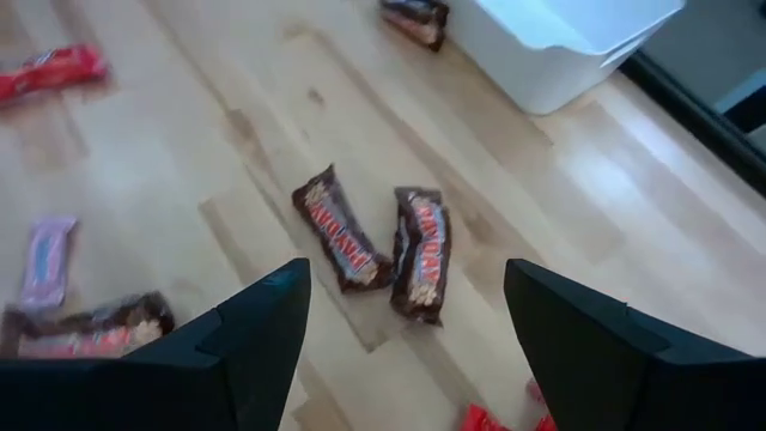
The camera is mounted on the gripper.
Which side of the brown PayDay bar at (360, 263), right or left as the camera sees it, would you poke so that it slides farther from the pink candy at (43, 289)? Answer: left
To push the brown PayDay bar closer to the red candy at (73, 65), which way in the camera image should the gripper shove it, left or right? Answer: left
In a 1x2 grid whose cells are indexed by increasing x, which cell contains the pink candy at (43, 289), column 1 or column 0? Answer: column 0
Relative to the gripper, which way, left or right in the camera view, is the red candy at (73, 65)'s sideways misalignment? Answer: left
